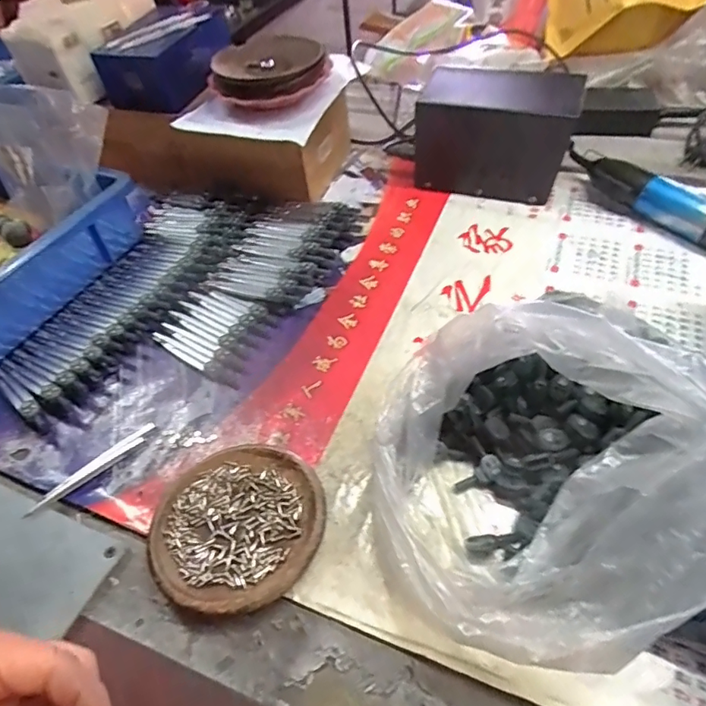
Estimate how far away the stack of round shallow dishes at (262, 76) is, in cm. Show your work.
Edge pixels: (210, 75), (330, 66)
Physical span parallel to the image plane ≈ 13.2 cm
Span in pixels = √((330 - 210)² + (75 - 66)²) = 120 px
Focal length ≈ 500 px
Distance = focal length × physical span / span in pixels = 500 × 13.2 / 120 = 55.0 cm
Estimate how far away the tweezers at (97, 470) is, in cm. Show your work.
Edge pixels: (23, 515), (155, 427)
Physical span parallel to the image plane ≈ 12.1 cm
Span in pixels = √((155 - 23)² + (515 - 427)²) = 159 px
Distance = focal length × physical span / span in pixels = 500 × 12.1 / 159 = 38.1 cm
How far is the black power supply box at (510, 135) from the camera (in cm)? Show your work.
Edge pixels: (414, 117), (579, 117)
Physical span parallel to the image plane ≈ 18.2 cm
Span in pixels = 579 - 414 = 165 px
Distance = focal length × physical span / span in pixels = 500 × 18.2 / 165 = 55.2 cm
